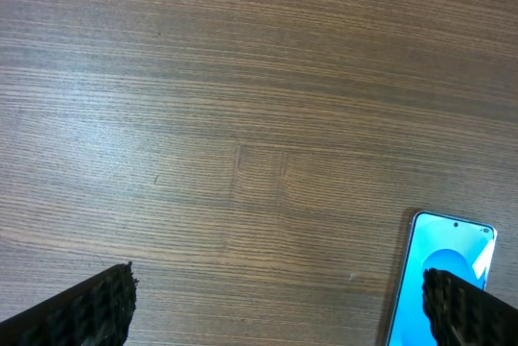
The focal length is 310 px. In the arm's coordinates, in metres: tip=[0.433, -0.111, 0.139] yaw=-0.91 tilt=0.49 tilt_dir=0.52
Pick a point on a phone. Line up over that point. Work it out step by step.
Phone: at (452, 241)
Where the gripper would land: (269, 223)
Gap right in the image ≈ 0.146 m
Gap up in the image ≈ -0.014 m
Image right, in the arm's axes = (cos(yaw), sin(yaw)) = (cos(-0.91), sin(-0.91)) = (0.614, -0.790)
Image up, in the arm's axes = (-sin(yaw), cos(yaw)) = (0.790, 0.614)
Move = gap right * image right + gap up * image up = 0.146 * (0.614, -0.790) + (-0.014) * (0.790, 0.614) = (0.079, -0.124) m
New position = tip + move = (0.433, -0.111) + (0.079, -0.124) = (0.512, -0.235) m
Length of the move = sqrt(0.079^2 + (-0.124)^2) = 0.147 m
Lined up before moving (within 0.02 m)? 0.147 >= 0.02, so no
